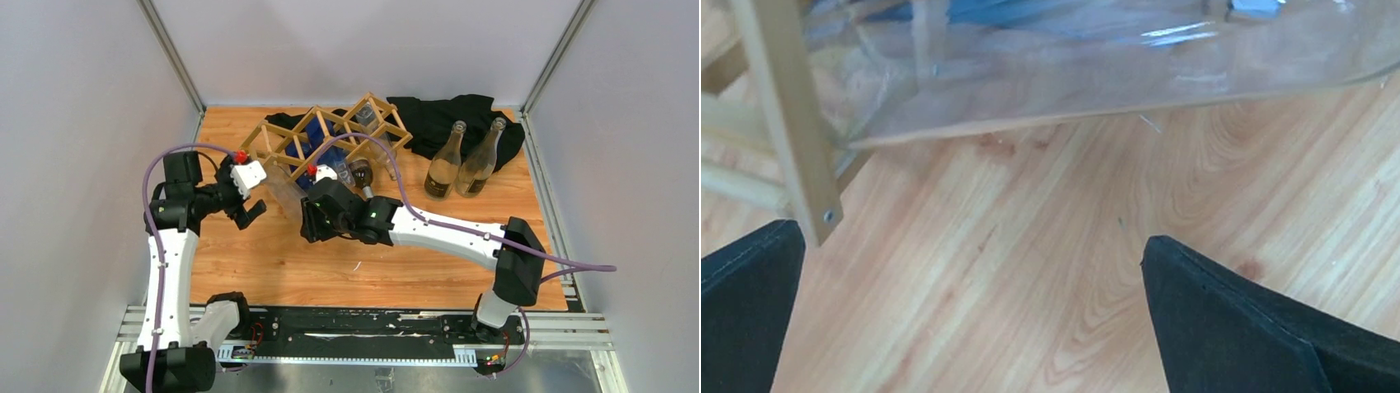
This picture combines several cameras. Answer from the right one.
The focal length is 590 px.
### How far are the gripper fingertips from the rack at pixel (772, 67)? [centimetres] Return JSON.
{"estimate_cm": 9}

